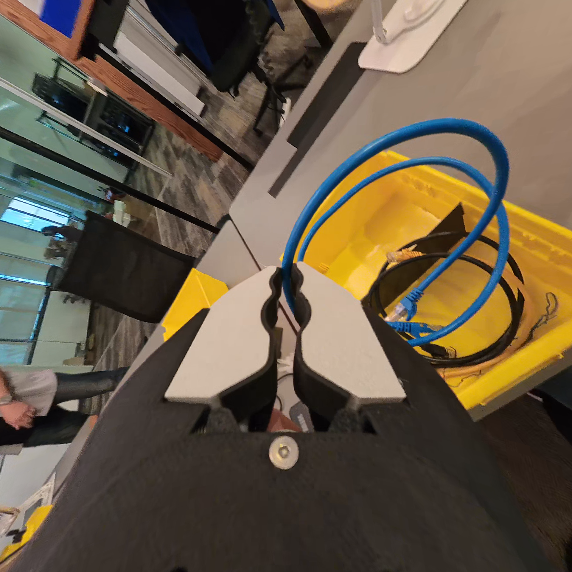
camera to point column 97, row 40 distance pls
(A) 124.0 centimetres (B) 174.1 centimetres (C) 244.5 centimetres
(A) 124.0 centimetres
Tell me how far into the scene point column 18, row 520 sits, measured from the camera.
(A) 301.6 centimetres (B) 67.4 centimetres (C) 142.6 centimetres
(C) 142.6 centimetres
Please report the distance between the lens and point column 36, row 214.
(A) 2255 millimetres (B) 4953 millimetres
(B) 4953 millimetres
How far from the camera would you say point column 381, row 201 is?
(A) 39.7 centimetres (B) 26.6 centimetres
(A) 39.7 centimetres
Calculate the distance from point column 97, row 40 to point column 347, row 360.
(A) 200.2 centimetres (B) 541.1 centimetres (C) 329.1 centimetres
(A) 200.2 centimetres
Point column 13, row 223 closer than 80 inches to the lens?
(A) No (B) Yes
(A) No
